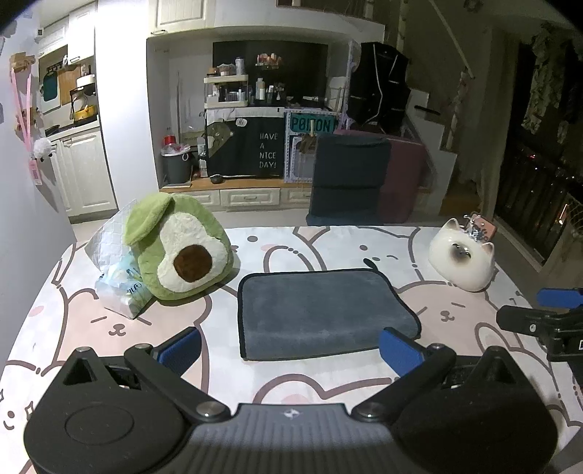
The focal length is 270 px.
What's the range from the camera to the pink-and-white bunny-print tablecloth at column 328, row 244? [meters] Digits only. 0.606
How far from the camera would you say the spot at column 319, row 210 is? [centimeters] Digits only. 130.4
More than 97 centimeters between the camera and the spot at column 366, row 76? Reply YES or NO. YES
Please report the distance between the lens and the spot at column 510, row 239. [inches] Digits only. 82.6
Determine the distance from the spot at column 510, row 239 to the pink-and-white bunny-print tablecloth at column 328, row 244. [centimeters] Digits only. 263.3
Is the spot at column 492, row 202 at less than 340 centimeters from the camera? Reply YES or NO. YES
